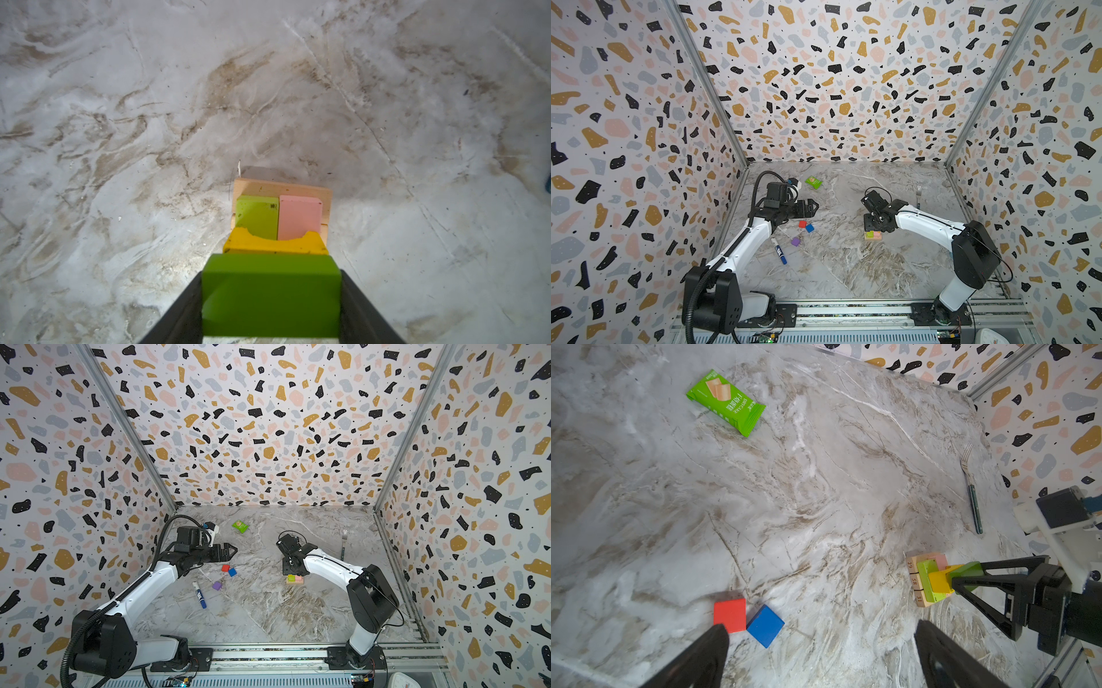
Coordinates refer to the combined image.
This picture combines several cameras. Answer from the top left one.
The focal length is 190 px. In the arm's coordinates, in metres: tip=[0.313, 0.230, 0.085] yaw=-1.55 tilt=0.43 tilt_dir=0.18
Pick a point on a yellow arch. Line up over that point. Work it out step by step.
Yellow arch: at (274, 246)
Going straight down, the gripper lands at: (269, 280)
Error right in the picture ≈ 0.002 m
Error up in the picture ≈ 0.009 m
Picture right, in the arm's axes = (cos(yaw), sin(yaw)) = (cos(-1.55), sin(-1.55)) = (0.021, -1.000)
Picture up, in the arm's axes = (-sin(yaw), cos(yaw)) = (1.000, 0.021)
Move = error right × picture right + error up × picture up = 0.002 × (0.021, -1.000) + 0.009 × (1.000, 0.021) = (0.009, -0.002) m
New position = tip + move = (0.313, 0.230) + (0.009, -0.002) = (0.322, 0.228) m
Length of the move = √(0.009² + (-0.002)²) = 0.009 m
Lined up to begin with (within 0.02 m)? 0.009 < 0.02, so yes
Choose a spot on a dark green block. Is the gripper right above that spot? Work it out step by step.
Dark green block: at (270, 277)
Going straight down, the gripper lands at: (269, 280)
Error right in the picture ≈ 0.001 m
Error up in the picture ≈ 0.009 m
Picture right, in the arm's axes = (cos(yaw), sin(yaw)) = (cos(-1.55), sin(-1.55)) = (0.021, -1.000)
Picture up, in the arm's axes = (-sin(yaw), cos(yaw)) = (1.000, 0.021)
Move = error right × picture right + error up × picture up = 0.001 × (0.021, -1.000) + 0.009 × (1.000, 0.021) = (0.009, -0.001) m
New position = tip + move = (0.313, 0.230) + (0.009, -0.001) = (0.322, 0.229) m
Length of the move = √(0.009² + (-0.001)²) = 0.009 m
Lined up (within 0.02 m)? 0.009 < 0.02, so yes
